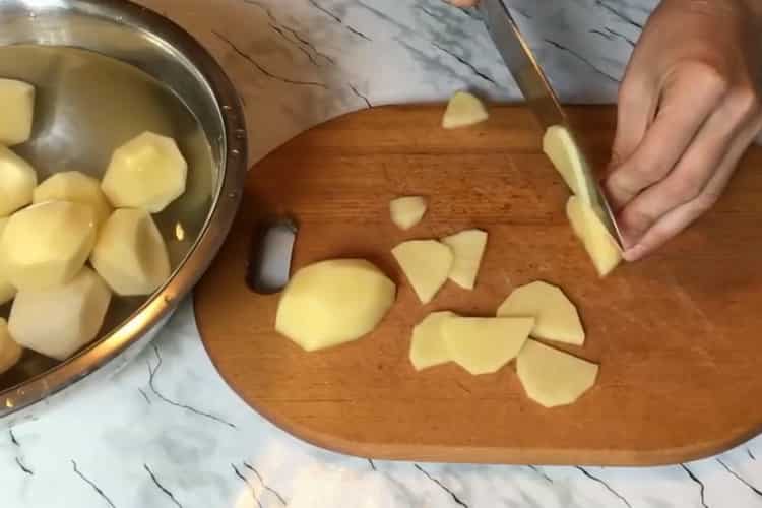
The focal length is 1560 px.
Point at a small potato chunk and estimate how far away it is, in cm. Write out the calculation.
Location: (333, 303)
Endpoints: (275, 324), (393, 282)
Size in the image = √((393 − 275)² + (324 − 282)²) = 125 px
Physical size ≈ 7.0 cm
Depth = focal length × physical size / size in the image = 1560 × 7.0 / 125 = 87.4 cm
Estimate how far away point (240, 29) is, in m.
1.060
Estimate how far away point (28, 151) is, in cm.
96.4
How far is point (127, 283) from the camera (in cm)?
87.7
